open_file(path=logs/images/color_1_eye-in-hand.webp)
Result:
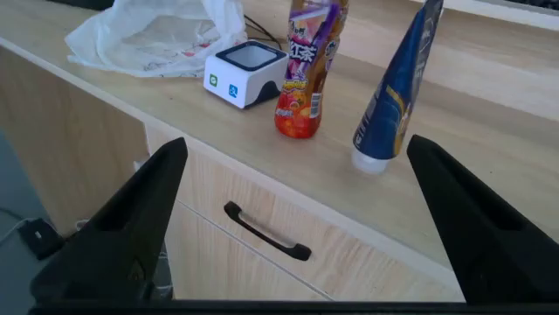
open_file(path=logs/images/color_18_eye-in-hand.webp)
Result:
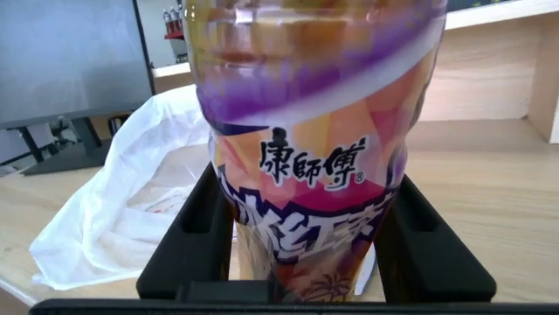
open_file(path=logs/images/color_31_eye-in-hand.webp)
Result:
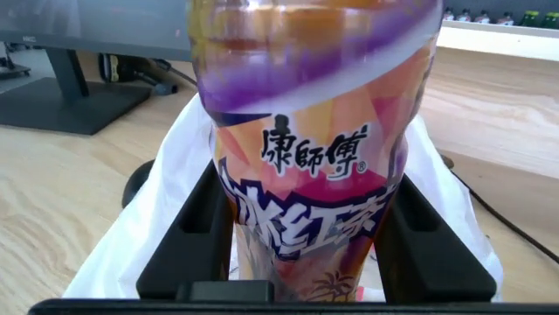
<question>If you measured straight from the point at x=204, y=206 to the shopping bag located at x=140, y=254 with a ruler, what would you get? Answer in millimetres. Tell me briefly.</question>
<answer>~109 mm</answer>
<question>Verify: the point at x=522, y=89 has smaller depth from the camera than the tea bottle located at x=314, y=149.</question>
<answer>no</answer>
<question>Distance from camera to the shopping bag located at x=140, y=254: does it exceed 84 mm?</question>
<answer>yes</answer>
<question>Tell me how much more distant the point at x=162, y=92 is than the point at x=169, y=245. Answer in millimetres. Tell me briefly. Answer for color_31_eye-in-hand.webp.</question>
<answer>Something like 483 mm.</answer>
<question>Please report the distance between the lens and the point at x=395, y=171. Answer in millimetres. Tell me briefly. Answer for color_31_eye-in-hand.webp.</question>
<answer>77 mm, roughly.</answer>
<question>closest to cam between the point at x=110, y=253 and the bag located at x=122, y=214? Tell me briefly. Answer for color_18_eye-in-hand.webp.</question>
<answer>That would be the point at x=110, y=253.</answer>
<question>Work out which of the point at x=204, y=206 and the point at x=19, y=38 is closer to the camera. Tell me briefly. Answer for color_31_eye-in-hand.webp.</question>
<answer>The point at x=204, y=206 is closer.</answer>
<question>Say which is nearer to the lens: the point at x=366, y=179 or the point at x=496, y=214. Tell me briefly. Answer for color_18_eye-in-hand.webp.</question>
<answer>The point at x=366, y=179 is in front.</answer>
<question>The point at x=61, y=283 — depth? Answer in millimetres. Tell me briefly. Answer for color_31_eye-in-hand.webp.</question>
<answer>Close to 223 mm.</answer>
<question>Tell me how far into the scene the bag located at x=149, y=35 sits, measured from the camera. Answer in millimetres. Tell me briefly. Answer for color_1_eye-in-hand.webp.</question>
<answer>643 mm, roughly.</answer>
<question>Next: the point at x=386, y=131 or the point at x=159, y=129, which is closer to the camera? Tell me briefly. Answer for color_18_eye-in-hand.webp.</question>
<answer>The point at x=386, y=131 is nearer the lens.</answer>
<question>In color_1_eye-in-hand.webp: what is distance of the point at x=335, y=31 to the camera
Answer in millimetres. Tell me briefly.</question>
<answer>Estimated at 319 mm.</answer>
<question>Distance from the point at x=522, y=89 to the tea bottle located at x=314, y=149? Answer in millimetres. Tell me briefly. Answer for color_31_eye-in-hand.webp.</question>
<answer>Estimated: 423 mm.</answer>
